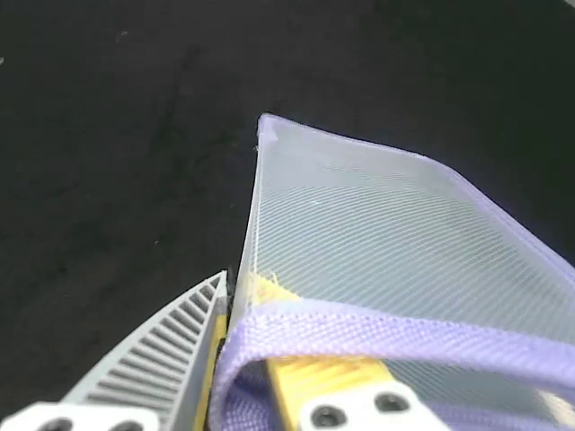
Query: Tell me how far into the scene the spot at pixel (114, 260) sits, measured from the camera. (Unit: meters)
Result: 0.255 m
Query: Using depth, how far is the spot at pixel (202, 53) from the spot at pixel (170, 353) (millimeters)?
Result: 236 mm
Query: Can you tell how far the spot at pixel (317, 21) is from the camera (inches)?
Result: 11.6 in
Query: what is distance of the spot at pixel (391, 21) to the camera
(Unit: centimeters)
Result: 29.9 cm
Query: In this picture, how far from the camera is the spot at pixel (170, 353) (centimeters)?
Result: 9.5 cm
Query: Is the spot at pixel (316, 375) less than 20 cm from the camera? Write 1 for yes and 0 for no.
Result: 1
